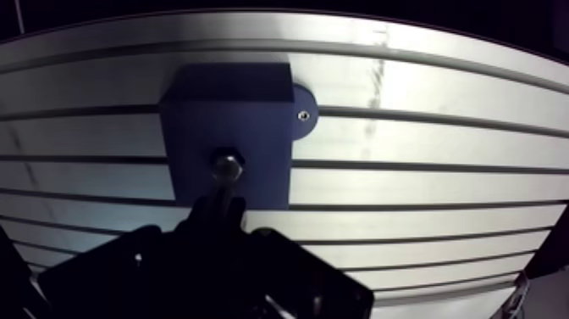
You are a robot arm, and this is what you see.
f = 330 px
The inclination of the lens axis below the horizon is 56°.
